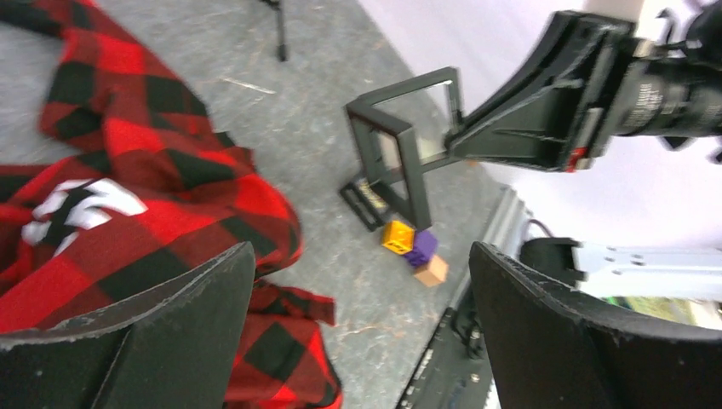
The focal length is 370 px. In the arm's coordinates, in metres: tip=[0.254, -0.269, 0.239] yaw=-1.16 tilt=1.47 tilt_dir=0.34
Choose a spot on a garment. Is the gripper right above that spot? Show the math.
Garment: pixel (118, 215)
Spot straight below the gripper: (205, 346)
Offset right in the picture ≈ -0.088 m
Offset up in the picture ≈ 0.035 m
Picture right, in the arm's axes = (cos(yaw), sin(yaw)) = (cos(-1.16), sin(-1.16)) = (0.399, -0.917)
Picture up, in the arm's axes = (-sin(yaw), cos(yaw)) = (0.917, 0.399)
Move = offset right × picture right + offset up × picture up = -0.088 × (0.399, -0.917) + 0.035 × (0.917, 0.399) = (-0.003, 0.095) m
Target = tip + move = (0.254, -0.269) + (-0.003, 0.095) = (0.251, -0.174) m
Length of the move = √((-0.003)² + 0.095²) = 0.095 m
Lined up (within 0.02 m)? 0.095 ≥ 0.02, so no
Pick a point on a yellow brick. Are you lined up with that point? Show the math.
Yellow brick: pixel (397, 240)
Spot straight below the gripper: (205, 346)
Offset right in the picture ≈ 0.200 m
Offset up in the picture ≈ 0.149 m
Picture right, in the arm's axes = (cos(yaw), sin(yaw)) = (cos(-1.16), sin(-1.16)) = (0.399, -0.917)
Picture up, in the arm's axes = (-sin(yaw), cos(yaw)) = (0.917, 0.399)
Move = offset right × picture right + offset up × picture up = 0.200 × (0.399, -0.917) + 0.149 × (0.917, 0.399) = (0.216, -0.124) m
Target = tip + move = (0.254, -0.269) + (0.216, -0.124) = (0.470, -0.393) m
Length of the move = √(0.216² + (-0.124)²) = 0.249 m
Lined up (within 0.02 m)? 0.249 ≥ 0.02, so no
